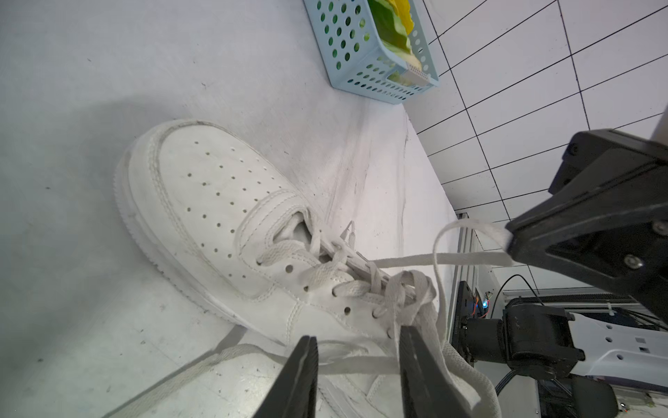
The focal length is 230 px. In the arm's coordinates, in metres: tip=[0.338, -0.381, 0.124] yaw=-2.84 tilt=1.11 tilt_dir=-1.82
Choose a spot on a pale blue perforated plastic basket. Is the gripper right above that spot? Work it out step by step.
Pale blue perforated plastic basket: pixel (360, 64)
Where the gripper would land: (280, 336)
Gap right in the image ≈ 0.069 m
Gap up in the image ≈ 0.256 m
Image right, in the arm's axes = (cos(yaw), sin(yaw)) = (cos(-2.84), sin(-2.84)) = (-0.955, -0.297)
Image up, in the arm's axes = (-sin(yaw), cos(yaw)) = (0.297, -0.955)
Move = gap right · image right + gap up · image up = 0.069 · (-0.955, -0.297) + 0.256 · (0.297, -0.955) = (0.010, -0.265) m
Target = tip + move = (0.338, -0.381) + (0.010, -0.265) = (0.348, -0.646) m
Length of the move = √(0.010² + (-0.265)²) = 0.265 m
Lined up (within 0.02 m)? 0.265 ≥ 0.02, so no
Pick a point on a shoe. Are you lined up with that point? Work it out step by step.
Shoe: pixel (219, 219)
Where the gripper would land: (280, 336)
Gap right in the image ≈ -0.042 m
Gap up in the image ≈ 0.050 m
Image right, in the arm's axes = (cos(yaw), sin(yaw)) = (cos(-2.84), sin(-2.84)) = (-0.955, -0.297)
Image up, in the arm's axes = (-sin(yaw), cos(yaw)) = (0.297, -0.955)
Move = gap right · image right + gap up · image up = -0.042 · (-0.955, -0.297) + 0.050 · (0.297, -0.955) = (0.055, -0.035) m
Target = tip + move = (0.338, -0.381) + (0.055, -0.035) = (0.393, -0.416) m
Length of the move = √(0.055² + (-0.035)²) = 0.065 m
Lined up (within 0.02 m)? 0.065 ≥ 0.02, so no
